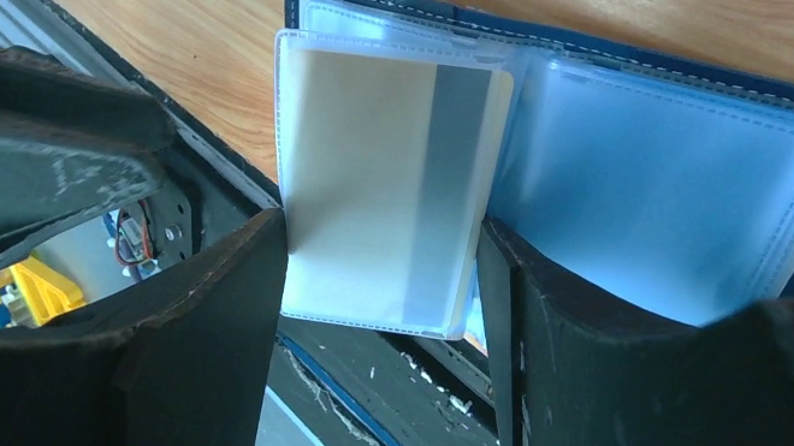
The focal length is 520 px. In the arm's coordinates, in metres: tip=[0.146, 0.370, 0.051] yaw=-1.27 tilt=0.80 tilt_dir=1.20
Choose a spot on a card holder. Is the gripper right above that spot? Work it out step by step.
Card holder: pixel (679, 166)
Spot straight below the gripper: (382, 222)
Gap right in the image ≈ 0.068 m
Gap up in the image ≈ 0.027 m
Image right, in the arm's axes = (cos(yaw), sin(yaw)) = (cos(-1.27), sin(-1.27)) = (0.296, -0.955)
Image up, in the arm's axes = (-sin(yaw), cos(yaw)) = (0.955, 0.296)
Move = gap right × image right + gap up × image up = 0.068 × (0.296, -0.955) + 0.027 × (0.955, 0.296) = (0.046, -0.057) m
Goal = tip + move = (0.146, 0.370) + (0.046, -0.057) = (0.192, 0.313) m
Length of the move = √(0.046² + (-0.057)²) = 0.073 m
Lined up (within 0.02 m)? 0.073 ≥ 0.02, so no
